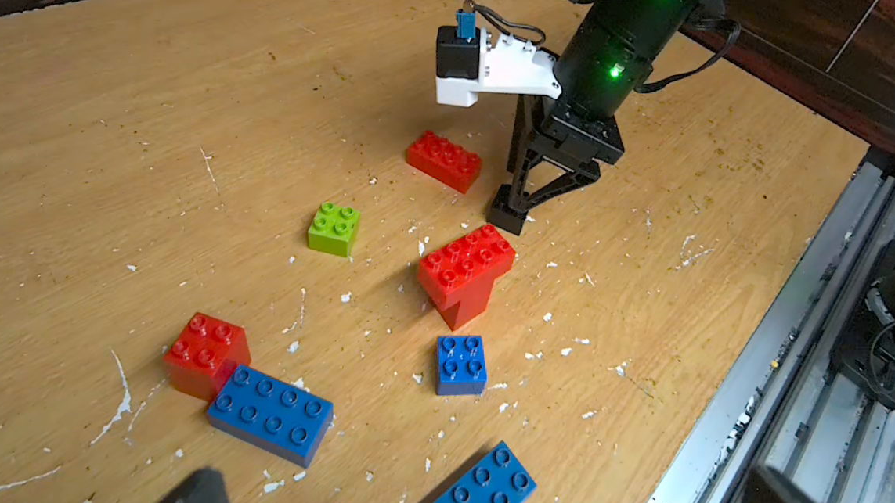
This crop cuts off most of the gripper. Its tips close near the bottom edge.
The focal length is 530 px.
From the tips of the fingers, how far is it to the red oblong brick at pixel (443, 159)? Give it in centimetres. Tell me briefly. 38.7 centimeters, roughly.
